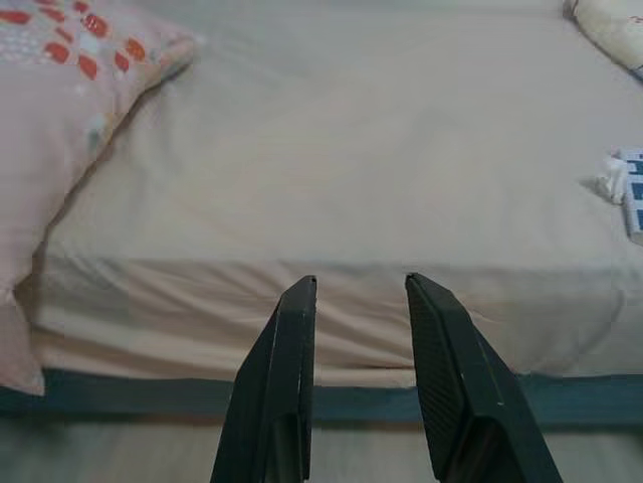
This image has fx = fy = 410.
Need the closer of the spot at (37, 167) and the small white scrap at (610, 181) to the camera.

The spot at (37, 167).

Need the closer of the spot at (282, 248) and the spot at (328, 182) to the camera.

The spot at (282, 248).

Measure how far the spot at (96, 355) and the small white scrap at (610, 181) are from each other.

~62.2 cm.

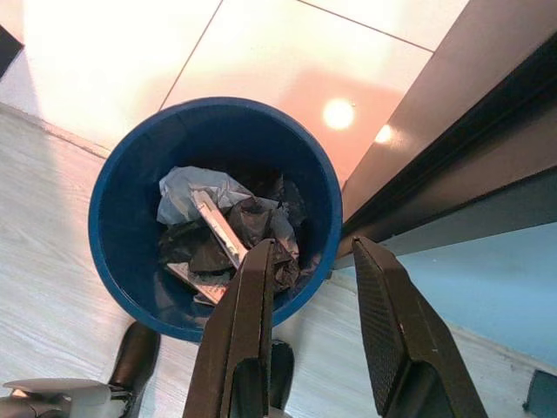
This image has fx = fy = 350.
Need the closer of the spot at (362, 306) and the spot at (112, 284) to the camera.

The spot at (362, 306).

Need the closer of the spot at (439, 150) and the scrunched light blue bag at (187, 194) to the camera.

The spot at (439, 150).

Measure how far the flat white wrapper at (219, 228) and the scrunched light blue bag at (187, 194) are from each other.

~8.5 cm.

